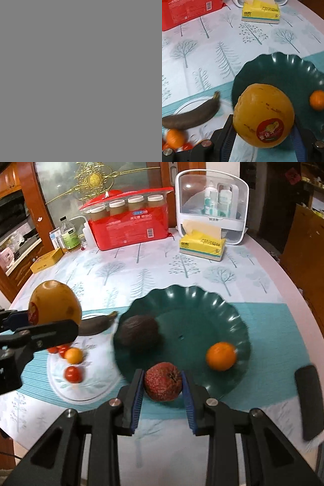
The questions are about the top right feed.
Operator: To pick up the big yellow fruit located at (263,115), how wide is it across, in meters?
Robot: 0.046 m
